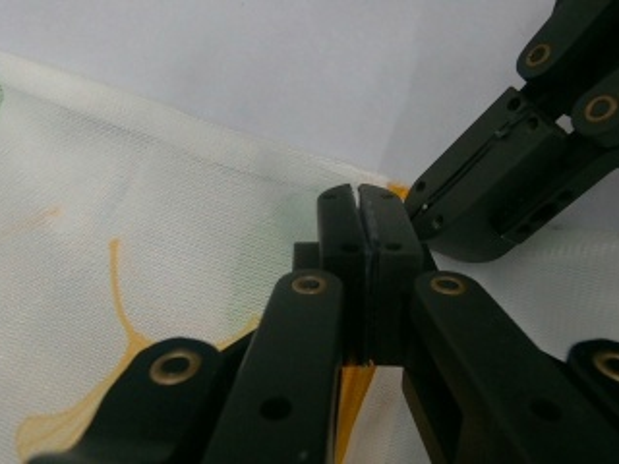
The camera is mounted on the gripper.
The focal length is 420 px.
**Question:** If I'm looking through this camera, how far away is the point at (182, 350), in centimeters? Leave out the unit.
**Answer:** 5.6

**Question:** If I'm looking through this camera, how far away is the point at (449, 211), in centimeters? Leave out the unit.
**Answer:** 9.1

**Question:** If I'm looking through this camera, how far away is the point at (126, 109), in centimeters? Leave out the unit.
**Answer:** 13.6

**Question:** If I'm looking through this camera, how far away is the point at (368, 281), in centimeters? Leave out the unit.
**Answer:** 6.7

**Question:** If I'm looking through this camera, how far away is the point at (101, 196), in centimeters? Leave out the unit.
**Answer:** 12.5

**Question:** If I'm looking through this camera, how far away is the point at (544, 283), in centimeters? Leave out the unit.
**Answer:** 10.8

